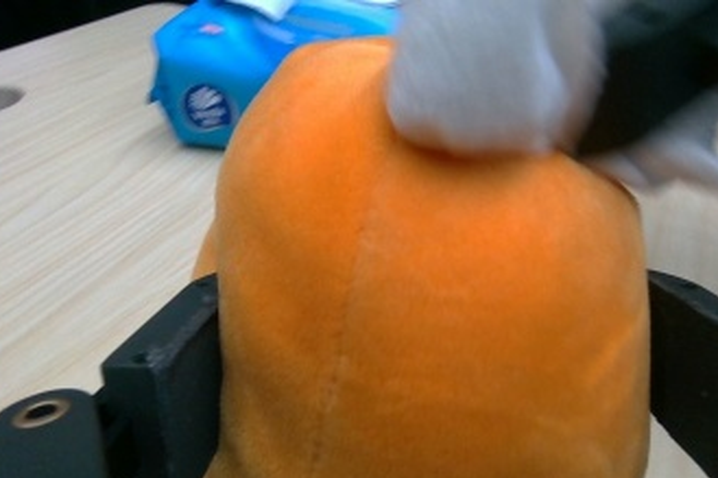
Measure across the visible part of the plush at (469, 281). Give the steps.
Physical size ~ 6.6 cm
Opposite edges: (219, 281), (644, 281)
Apparent size = 644 - 219 = 425 px
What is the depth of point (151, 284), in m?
0.221
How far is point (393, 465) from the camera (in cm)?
6.1
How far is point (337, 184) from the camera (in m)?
0.063
